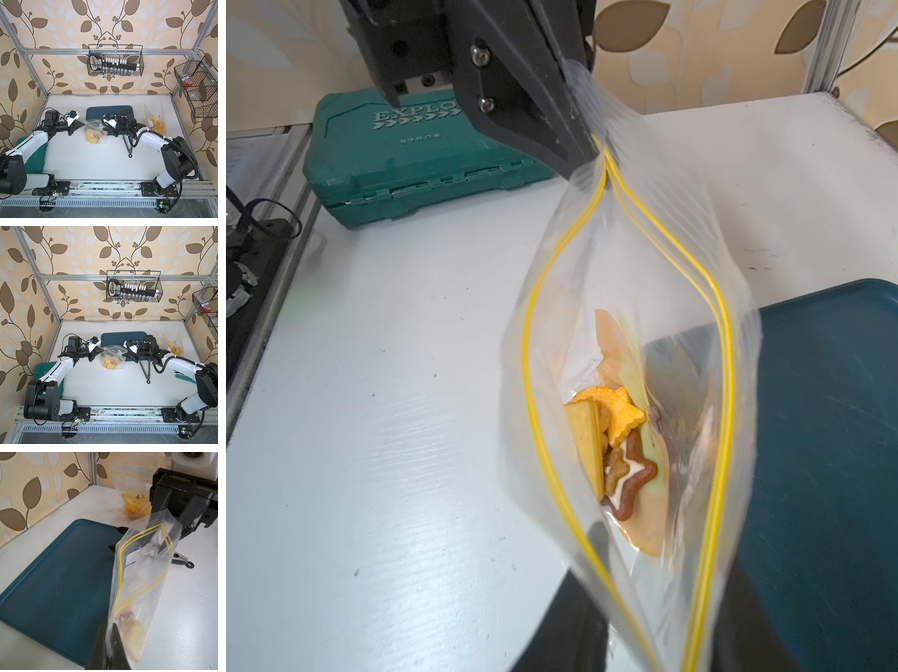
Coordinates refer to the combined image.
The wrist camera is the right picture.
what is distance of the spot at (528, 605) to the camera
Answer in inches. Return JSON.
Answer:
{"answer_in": 8.9}
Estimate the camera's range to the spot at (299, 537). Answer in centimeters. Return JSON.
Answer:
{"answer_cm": 27.8}
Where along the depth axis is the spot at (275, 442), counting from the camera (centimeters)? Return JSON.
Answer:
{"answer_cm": 32.3}
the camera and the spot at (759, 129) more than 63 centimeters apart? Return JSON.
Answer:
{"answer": false}
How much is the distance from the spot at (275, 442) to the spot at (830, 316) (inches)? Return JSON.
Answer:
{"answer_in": 17.2}
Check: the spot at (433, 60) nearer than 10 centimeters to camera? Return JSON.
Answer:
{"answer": false}
